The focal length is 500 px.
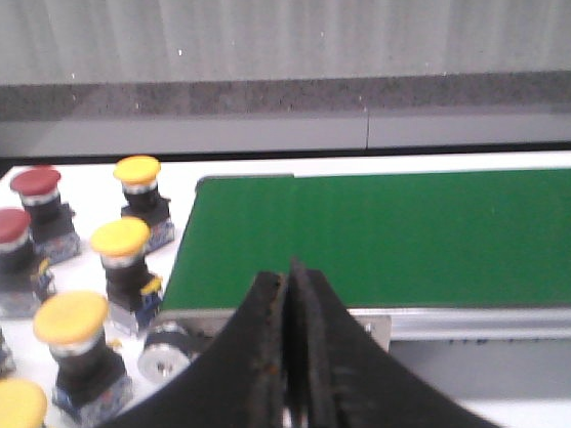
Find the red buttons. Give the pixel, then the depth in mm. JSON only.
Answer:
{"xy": [36, 182], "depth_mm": 399}

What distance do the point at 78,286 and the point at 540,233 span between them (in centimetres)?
34.6

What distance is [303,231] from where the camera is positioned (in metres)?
0.343

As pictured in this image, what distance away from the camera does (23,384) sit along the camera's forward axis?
0.243m

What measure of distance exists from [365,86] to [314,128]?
76 millimetres

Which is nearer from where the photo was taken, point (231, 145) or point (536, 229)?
point (536, 229)

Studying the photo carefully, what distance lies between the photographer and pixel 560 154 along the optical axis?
0.568 metres

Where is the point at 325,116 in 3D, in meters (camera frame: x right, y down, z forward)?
(0.045, -0.110, 0.557)

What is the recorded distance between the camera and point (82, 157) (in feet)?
1.955

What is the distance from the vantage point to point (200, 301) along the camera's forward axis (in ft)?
0.951

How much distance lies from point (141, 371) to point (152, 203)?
184 millimetres

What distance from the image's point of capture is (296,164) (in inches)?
22.54

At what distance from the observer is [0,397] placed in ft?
0.775

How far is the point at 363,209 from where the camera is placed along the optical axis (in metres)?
0.362

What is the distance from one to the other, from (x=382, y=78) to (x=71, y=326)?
0.389 metres

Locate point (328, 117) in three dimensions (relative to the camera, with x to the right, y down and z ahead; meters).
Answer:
(0.048, -0.109, 0.559)

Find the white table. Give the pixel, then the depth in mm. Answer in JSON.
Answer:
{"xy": [91, 185], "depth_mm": 548}

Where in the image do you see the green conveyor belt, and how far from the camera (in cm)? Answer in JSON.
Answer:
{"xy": [389, 237], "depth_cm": 33.3}

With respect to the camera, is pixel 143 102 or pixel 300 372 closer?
pixel 300 372

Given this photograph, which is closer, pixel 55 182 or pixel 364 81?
pixel 55 182
